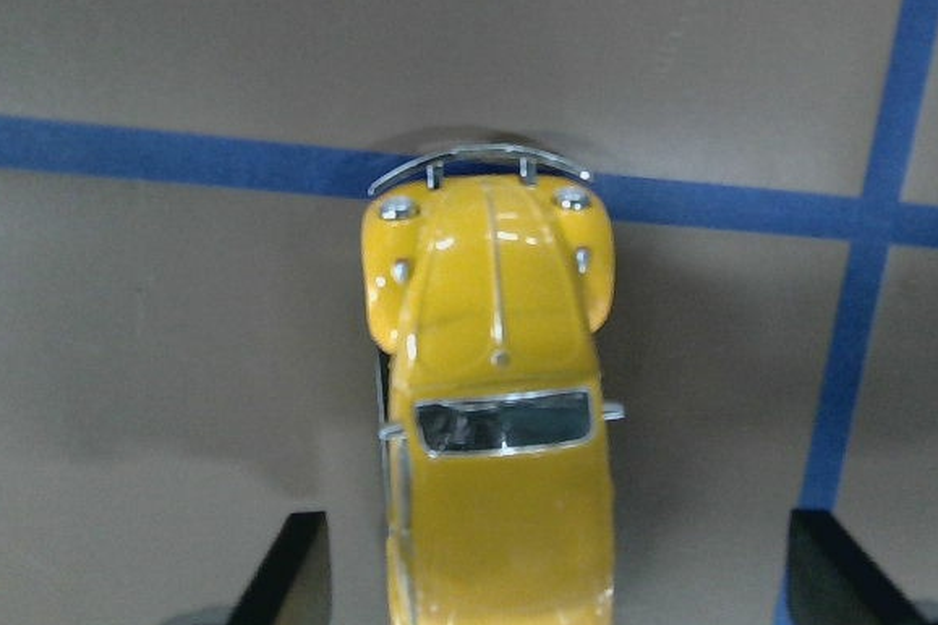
Camera view: the car left or right of the gripper? Reply in plain English.
Answer:
I'd say left.
Quick one: in the hand's frame, is the car up or down from the tool line, and how far? Reply in plain English.
Answer:
Should be 5.9 cm up.
